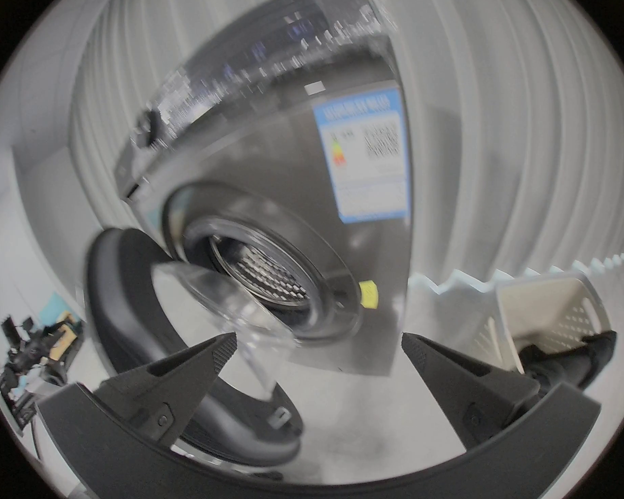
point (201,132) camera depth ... 15.2 cm
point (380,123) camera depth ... 11.4 cm
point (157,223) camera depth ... 30.9 cm
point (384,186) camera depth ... 14.6 cm
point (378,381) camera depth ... 50.3 cm
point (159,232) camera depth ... 33.3 cm
